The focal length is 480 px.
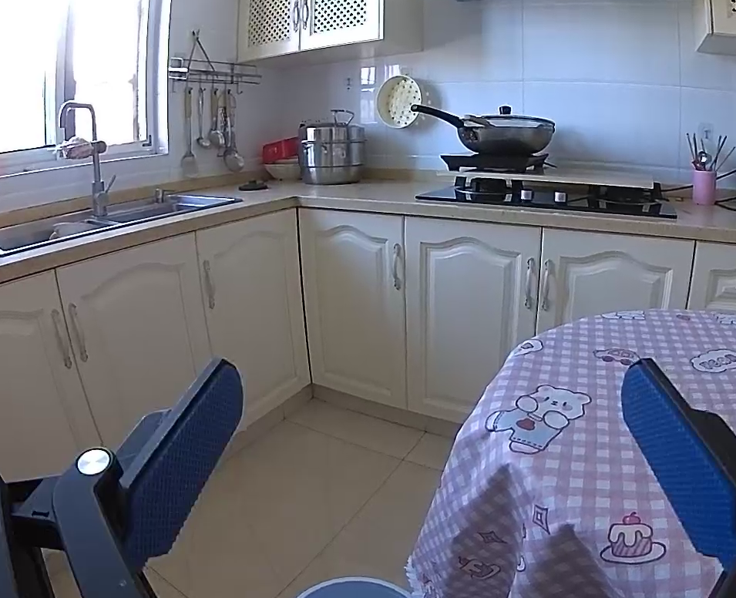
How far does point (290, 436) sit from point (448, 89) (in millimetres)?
1465

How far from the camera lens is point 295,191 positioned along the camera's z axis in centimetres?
168.3

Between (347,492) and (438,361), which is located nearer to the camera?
(347,492)

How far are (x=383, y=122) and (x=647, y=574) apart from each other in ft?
6.42

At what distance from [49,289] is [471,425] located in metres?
0.93

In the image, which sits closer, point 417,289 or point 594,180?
point 594,180

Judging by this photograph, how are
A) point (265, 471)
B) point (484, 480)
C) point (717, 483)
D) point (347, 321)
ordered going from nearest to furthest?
point (717, 483) < point (484, 480) < point (265, 471) < point (347, 321)

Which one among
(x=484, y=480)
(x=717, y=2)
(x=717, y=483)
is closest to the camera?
(x=717, y=483)

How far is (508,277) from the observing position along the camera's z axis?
127.7 centimetres

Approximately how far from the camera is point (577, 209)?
1.19 metres

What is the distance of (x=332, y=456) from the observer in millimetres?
1526

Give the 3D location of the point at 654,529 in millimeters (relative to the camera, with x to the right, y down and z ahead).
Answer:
(218, 197, 300)

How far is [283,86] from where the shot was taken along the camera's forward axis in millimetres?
2160

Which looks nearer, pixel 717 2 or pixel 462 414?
pixel 717 2

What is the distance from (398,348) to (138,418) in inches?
33.25

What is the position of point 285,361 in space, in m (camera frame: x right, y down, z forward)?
(-0.296, 0.227, 1.684)

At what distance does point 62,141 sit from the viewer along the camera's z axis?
138.7cm

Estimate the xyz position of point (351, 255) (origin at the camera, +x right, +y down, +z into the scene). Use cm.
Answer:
(-5.3, -14.0, 154.0)

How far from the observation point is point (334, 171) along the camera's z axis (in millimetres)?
1863

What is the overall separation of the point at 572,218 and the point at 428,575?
2.988 ft

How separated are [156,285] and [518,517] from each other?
1.04 m

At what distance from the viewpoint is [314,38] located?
5.486 ft

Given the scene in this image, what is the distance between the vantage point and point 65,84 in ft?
4.45
